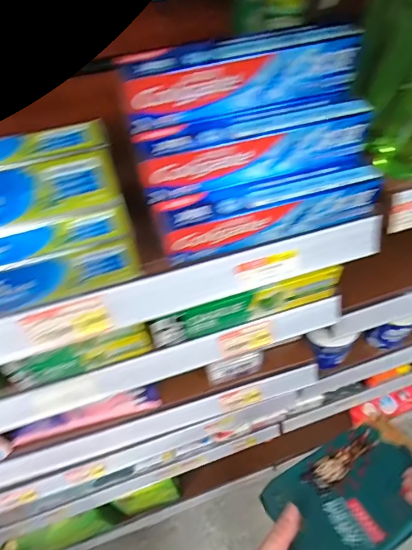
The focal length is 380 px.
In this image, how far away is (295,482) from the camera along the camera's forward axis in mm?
502

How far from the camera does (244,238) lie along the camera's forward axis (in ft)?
1.16

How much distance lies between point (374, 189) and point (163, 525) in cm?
141.0

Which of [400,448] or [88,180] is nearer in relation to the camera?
[88,180]

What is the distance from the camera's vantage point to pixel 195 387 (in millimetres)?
608

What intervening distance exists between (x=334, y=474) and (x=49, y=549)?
95.1cm

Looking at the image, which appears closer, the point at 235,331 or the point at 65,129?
the point at 65,129

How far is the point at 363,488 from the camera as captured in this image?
0.45 meters

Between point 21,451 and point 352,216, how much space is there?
566mm

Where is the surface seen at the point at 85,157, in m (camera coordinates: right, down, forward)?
(-0.091, -0.089, 0.289)

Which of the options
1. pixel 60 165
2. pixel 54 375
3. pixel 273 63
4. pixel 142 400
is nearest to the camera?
pixel 60 165

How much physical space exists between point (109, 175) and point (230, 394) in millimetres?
434

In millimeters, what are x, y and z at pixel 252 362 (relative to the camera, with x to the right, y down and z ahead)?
(74, 138, 604)

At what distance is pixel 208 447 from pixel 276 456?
1.790 feet

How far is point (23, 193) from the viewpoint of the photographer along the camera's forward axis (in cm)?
29.1

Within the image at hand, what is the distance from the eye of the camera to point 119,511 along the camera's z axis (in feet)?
3.59

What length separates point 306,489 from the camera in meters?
0.48

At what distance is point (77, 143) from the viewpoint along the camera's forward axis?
28.6 centimetres

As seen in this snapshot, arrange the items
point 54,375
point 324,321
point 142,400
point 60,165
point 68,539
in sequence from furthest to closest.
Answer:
1. point 68,539
2. point 142,400
3. point 324,321
4. point 54,375
5. point 60,165

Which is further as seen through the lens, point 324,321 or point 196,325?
point 324,321

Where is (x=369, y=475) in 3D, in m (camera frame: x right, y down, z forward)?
(0.193, 0.237, 0.451)

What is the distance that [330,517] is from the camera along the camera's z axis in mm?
430

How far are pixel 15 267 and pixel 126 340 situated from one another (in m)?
0.18
